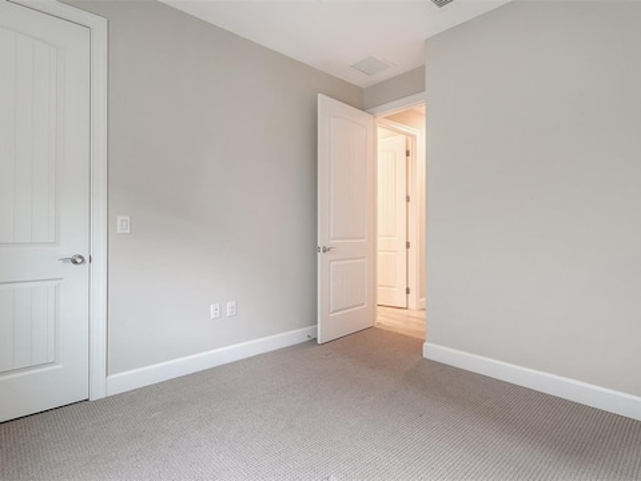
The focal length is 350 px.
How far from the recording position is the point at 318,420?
1995 millimetres

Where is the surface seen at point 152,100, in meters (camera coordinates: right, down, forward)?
(-1.16, -0.97, 2.58)

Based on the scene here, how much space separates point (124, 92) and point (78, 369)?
5.87 feet

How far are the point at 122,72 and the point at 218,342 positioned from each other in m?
2.03

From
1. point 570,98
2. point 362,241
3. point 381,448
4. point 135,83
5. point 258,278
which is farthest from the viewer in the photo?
point 362,241

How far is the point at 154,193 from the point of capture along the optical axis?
8.47 ft

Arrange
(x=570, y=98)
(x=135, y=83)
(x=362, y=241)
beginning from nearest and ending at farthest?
(x=570, y=98), (x=135, y=83), (x=362, y=241)

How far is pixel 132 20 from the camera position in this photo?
98.0 inches

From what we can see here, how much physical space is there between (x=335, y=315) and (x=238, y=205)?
141 cm

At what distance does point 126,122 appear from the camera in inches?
97.0

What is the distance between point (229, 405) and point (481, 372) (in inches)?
70.9

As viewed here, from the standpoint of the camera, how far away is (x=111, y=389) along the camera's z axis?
241 centimetres

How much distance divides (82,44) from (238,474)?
8.51 feet

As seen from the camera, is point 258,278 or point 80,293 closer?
point 80,293

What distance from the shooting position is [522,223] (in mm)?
2348

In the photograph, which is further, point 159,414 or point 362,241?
point 362,241

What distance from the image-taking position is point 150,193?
2.56m

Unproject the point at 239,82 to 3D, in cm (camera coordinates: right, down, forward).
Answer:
(-66, -132, 302)

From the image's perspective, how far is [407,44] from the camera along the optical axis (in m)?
3.00

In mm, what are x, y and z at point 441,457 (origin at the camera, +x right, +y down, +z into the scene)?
(568, 1012, 1611)

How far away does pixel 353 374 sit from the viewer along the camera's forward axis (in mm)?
2617

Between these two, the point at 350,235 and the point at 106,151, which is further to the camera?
the point at 350,235

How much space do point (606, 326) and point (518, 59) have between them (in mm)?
1843
